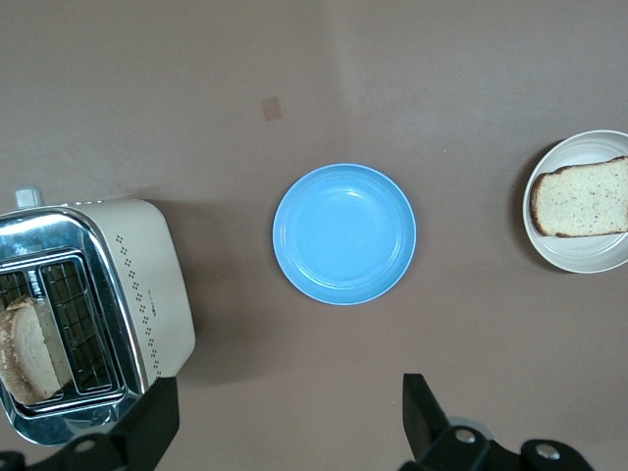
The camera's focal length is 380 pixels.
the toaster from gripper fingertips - 29.5 cm
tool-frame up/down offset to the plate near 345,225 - 4.9 cm up
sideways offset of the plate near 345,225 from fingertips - 5.0 cm to the right
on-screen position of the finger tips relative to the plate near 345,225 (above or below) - below
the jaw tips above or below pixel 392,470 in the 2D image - above
